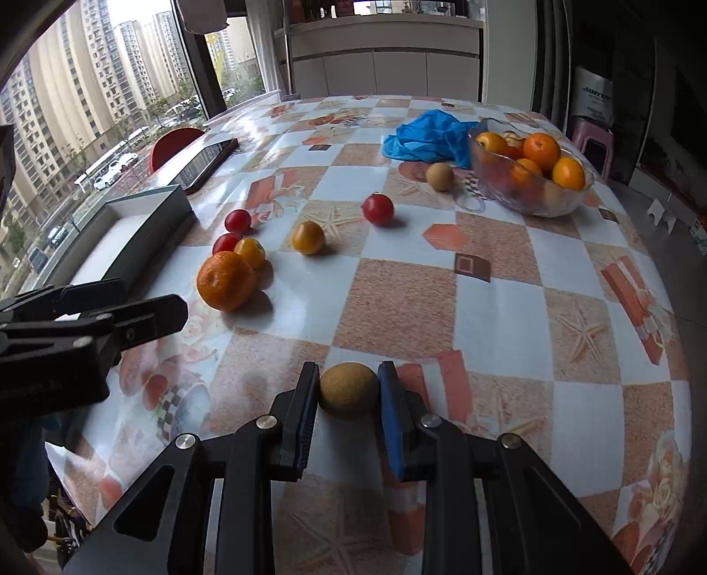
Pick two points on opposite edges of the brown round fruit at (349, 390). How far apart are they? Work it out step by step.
Real size ~ 2.4 cm
Edge pixels: (348, 419), (350, 362)
Size in pixels = sqrt((350 - 348)**2 + (419 - 362)**2) = 57 px
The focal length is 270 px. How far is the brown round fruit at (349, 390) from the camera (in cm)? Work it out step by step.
Depth = focal length * real size / size in pixels = 270 * 2.4 / 57 = 11.4 cm
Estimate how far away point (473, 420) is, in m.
0.112
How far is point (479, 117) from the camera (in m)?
0.351
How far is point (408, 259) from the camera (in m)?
0.174
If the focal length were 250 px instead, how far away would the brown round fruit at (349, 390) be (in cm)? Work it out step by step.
Depth = focal length * real size / size in pixels = 250 * 2.4 / 57 = 10.5 cm
